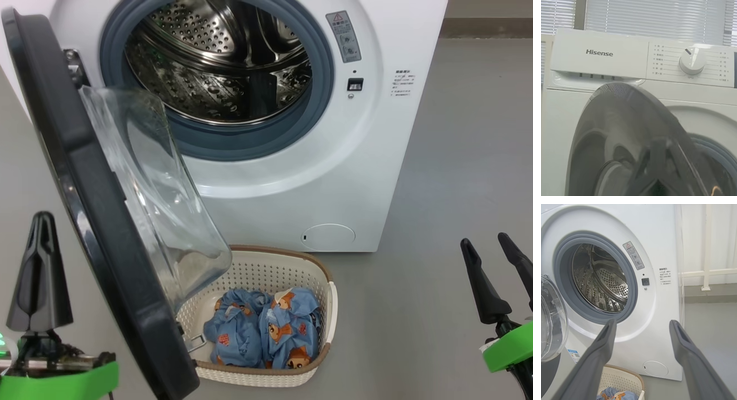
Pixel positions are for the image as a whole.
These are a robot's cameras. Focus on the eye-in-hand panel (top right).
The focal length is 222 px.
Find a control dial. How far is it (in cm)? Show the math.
Pixel: (692, 61)
Opposite edges: (692, 46), (692, 74)
Size in the image = 74 − 46 = 28 px
Real size ≈ 5.7 cm
Distance = focal length × real size / size in the image = 222 × 5.7 / 28 = 45.2 cm
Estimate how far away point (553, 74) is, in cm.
43.8
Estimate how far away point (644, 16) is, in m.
1.278
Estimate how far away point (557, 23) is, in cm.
122.4
